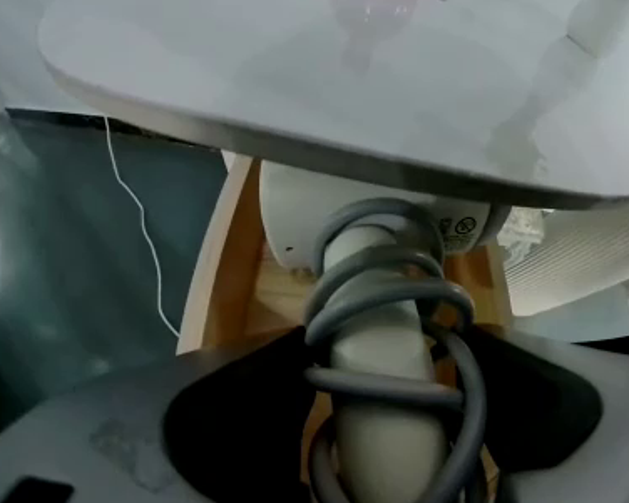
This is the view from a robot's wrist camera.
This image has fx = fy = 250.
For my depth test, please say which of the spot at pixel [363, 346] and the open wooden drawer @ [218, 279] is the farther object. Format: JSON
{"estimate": "open wooden drawer @ [218, 279]"}
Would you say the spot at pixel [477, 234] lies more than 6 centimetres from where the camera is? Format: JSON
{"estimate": true}
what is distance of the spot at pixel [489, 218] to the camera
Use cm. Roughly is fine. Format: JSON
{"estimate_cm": 10}
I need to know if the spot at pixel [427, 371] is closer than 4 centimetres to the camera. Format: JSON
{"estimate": false}
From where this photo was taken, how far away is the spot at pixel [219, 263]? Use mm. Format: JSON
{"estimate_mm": 160}
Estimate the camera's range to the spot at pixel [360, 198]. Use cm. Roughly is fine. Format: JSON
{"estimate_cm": 10}
